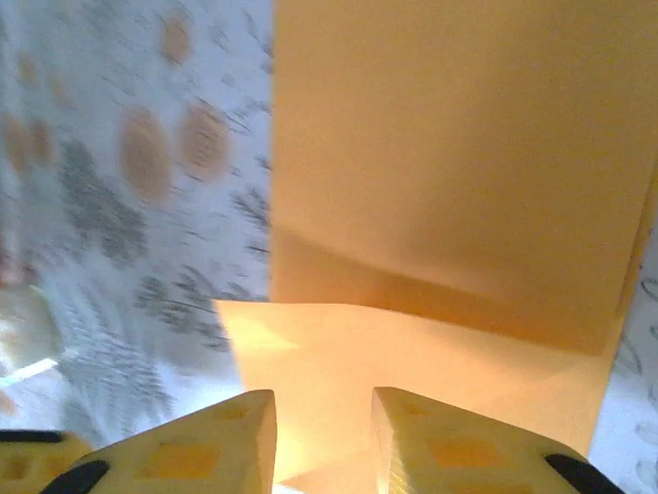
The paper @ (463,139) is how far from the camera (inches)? 4.1 inches
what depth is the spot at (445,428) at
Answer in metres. 0.072 metres
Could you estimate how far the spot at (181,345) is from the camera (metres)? 0.203 metres
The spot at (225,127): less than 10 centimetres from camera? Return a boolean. false
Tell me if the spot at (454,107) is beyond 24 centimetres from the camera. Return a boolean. false
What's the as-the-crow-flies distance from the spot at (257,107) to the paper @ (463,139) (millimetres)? 68 millimetres
